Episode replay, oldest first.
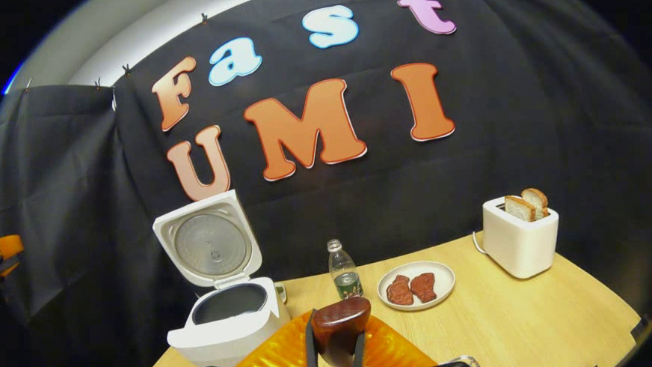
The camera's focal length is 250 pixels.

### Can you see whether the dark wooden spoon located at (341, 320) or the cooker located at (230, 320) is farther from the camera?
The cooker is further.

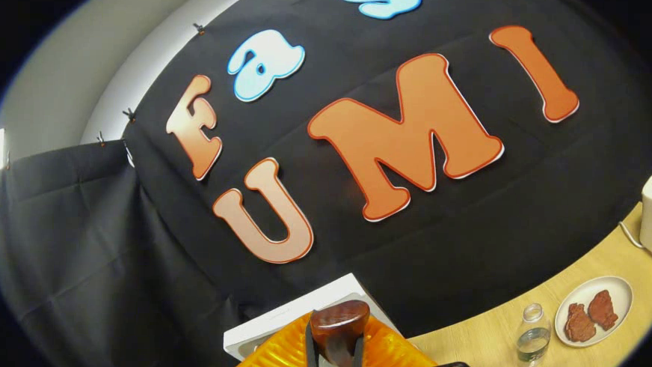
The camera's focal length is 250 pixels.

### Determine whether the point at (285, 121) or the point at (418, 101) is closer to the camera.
Going with the point at (418, 101).

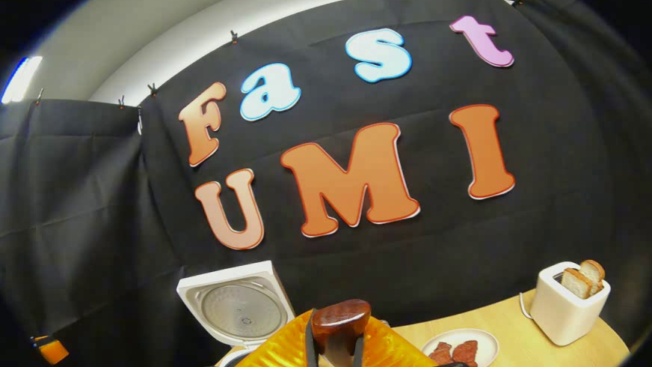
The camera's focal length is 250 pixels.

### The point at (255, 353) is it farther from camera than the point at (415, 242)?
Nope.

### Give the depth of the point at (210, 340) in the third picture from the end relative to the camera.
Close to 0.278 meters.

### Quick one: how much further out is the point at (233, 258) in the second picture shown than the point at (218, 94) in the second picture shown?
The gap is 0.127 meters.

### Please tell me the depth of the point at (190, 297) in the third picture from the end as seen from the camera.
Depth: 0.937 meters.

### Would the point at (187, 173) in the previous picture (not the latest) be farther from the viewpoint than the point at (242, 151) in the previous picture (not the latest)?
Yep.

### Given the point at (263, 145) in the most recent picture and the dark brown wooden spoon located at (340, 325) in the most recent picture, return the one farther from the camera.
The more distant is the point at (263, 145) in the most recent picture.

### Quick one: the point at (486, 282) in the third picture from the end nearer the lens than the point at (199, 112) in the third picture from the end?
Yep.

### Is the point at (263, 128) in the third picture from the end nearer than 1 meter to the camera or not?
Yep.

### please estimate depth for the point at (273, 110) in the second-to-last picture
The point at (273, 110) in the second-to-last picture sits about 0.585 meters away.

